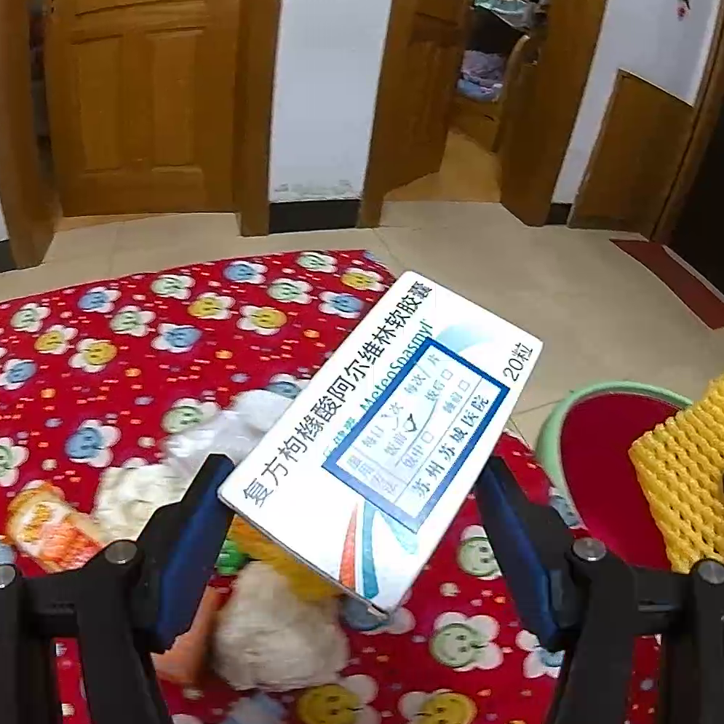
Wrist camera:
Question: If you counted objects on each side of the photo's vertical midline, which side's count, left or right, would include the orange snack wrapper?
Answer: Left

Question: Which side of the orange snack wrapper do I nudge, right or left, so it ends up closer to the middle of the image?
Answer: Left

